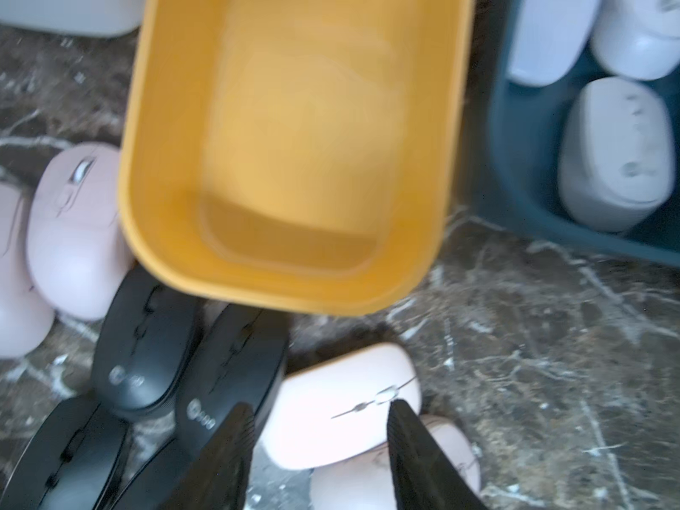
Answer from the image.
[INFO] point-to-point distance the surface at <647, 58>–the surface at <398, 69>: 6 inches
[INFO] distance from camera to the surface at <320, 103>: 8 inches
[INFO] the surface at <320, 103> to the surface at <454, 199> dist: 5 inches
[INFO] depth to the surface at <398, 69>: 8 inches
[INFO] the surface at <454, 199> z distance from camera: 9 inches
[INFO] the surface at <573, 393> distance to camera: 9 inches
[INFO] measured depth of the surface at <198, 234>: 7 inches
